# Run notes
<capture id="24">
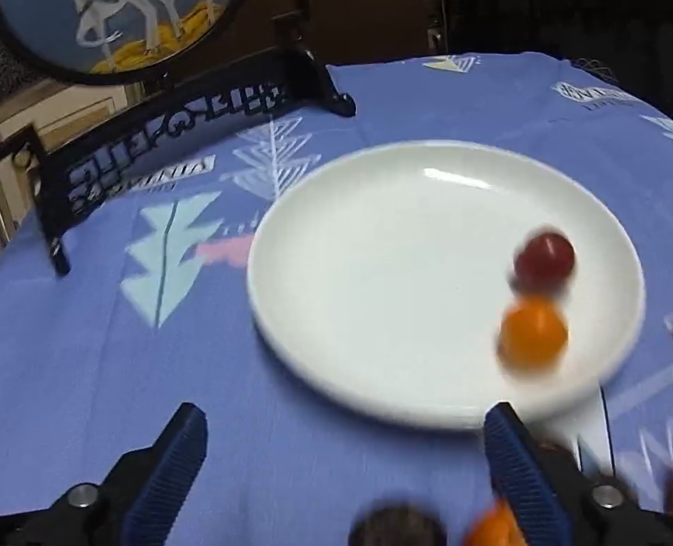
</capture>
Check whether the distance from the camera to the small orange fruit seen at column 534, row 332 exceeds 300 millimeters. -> nope
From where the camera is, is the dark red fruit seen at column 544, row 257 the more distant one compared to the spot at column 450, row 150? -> nope
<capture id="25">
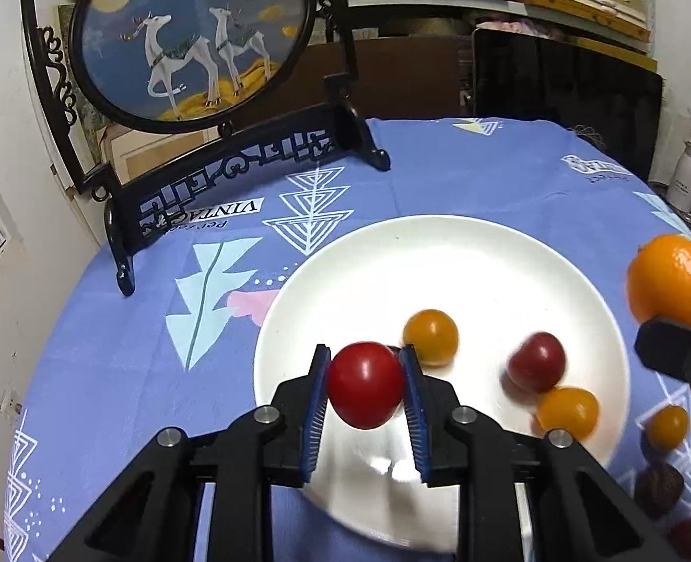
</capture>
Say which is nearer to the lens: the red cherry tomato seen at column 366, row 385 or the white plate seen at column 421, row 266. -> the red cherry tomato
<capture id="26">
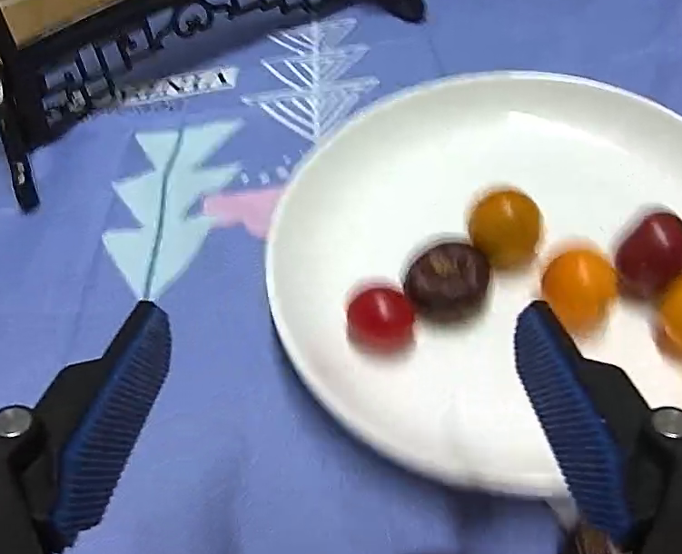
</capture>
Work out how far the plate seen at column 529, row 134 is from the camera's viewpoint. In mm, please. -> 321 millimeters
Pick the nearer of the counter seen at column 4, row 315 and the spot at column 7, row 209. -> the counter seen at column 4, row 315
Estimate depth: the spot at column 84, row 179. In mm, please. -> 381 millimeters
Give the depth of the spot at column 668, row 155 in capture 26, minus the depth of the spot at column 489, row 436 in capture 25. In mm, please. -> 215 millimeters
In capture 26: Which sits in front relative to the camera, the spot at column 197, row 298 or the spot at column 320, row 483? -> the spot at column 320, row 483
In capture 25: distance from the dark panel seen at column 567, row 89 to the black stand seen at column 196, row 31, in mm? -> 1176 millimeters
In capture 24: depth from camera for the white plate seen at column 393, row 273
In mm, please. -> 285 millimeters
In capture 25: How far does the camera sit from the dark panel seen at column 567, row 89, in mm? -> 792 millimeters
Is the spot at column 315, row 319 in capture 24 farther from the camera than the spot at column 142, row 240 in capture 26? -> nope
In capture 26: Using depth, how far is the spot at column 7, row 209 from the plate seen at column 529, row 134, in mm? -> 379 millimeters
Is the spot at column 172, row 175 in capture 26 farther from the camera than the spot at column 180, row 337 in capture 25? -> yep
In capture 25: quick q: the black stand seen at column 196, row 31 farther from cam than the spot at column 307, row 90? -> nope
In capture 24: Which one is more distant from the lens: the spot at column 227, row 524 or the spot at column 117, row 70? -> the spot at column 117, row 70
